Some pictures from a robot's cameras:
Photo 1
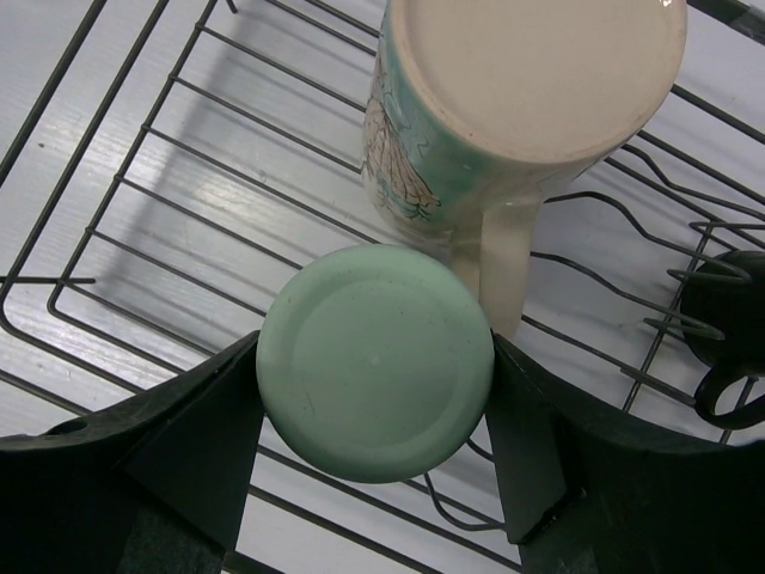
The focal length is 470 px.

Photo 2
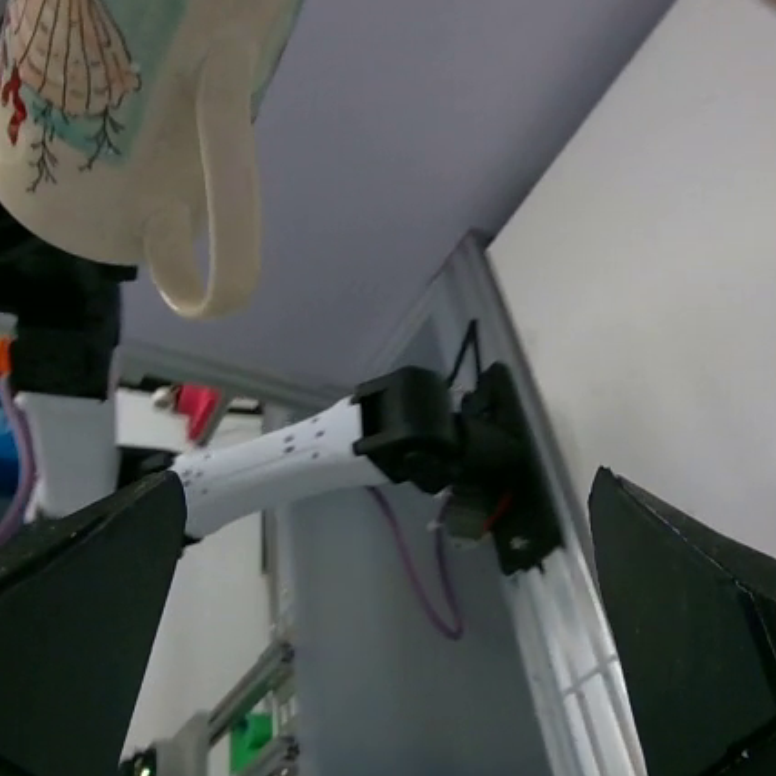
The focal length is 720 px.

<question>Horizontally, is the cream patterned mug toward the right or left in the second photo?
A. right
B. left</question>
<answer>B.</answer>
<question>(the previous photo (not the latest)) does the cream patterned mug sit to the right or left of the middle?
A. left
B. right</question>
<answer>B.</answer>
